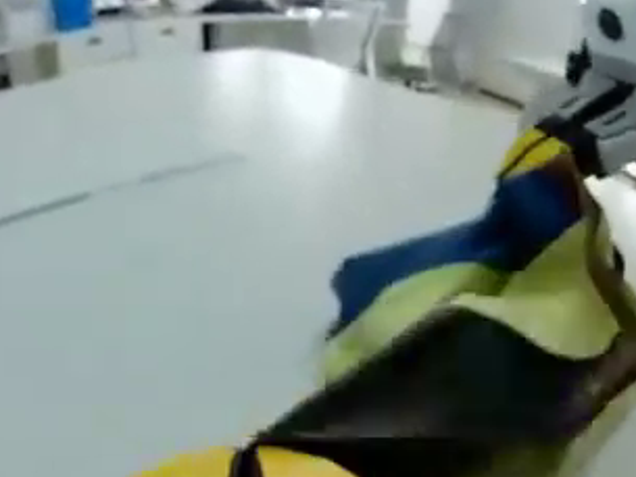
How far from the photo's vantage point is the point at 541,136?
26.9cm

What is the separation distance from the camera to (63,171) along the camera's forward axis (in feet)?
1.226

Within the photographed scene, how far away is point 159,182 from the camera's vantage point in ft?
1.220

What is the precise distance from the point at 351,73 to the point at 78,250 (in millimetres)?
746

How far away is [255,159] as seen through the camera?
43.0 centimetres

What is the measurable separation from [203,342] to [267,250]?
9.4 centimetres

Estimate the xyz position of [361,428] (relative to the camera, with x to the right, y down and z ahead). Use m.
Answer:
(0.013, 0.051, 0.112)

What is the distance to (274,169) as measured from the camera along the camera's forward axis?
16.32 inches

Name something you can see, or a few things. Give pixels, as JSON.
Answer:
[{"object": "crumpled garment", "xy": [507, 323]}]

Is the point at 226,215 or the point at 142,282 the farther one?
the point at 226,215

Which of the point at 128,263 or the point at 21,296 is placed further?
the point at 128,263

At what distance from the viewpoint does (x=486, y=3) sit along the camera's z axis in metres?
4.045

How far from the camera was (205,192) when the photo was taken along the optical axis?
361mm

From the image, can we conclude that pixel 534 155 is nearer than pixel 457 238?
No

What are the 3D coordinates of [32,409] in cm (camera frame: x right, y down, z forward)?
(-13.0, 8.0, 16.2)

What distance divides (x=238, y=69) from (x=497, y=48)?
4294 millimetres

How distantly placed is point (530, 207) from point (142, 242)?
0.812ft

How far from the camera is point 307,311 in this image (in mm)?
248
